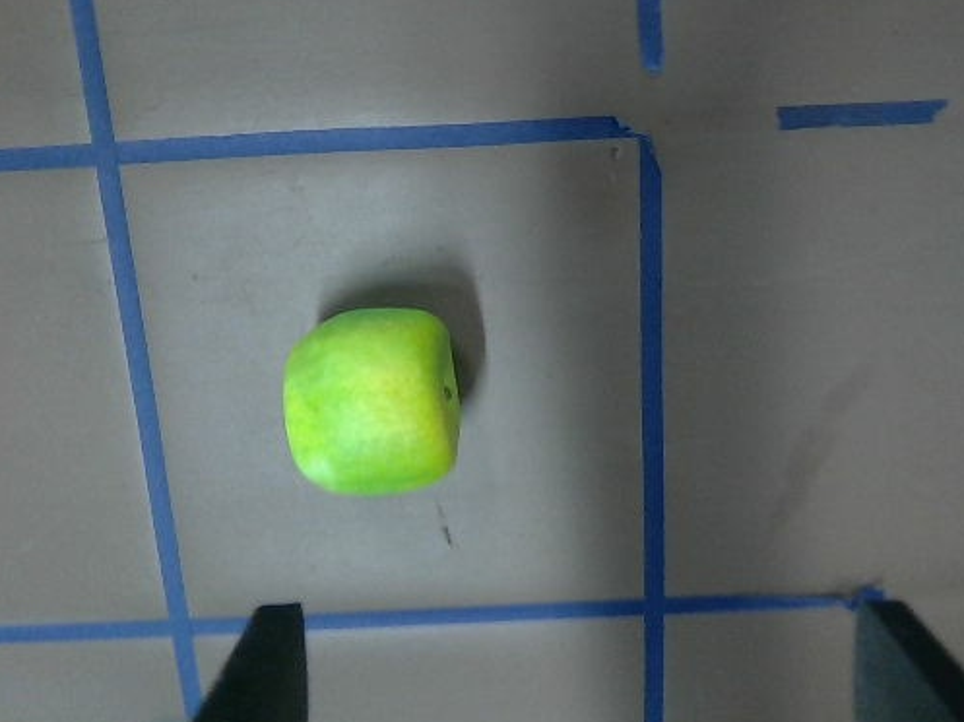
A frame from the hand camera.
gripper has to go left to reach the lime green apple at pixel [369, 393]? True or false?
true
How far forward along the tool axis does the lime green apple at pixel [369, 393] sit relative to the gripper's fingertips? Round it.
about 19 cm
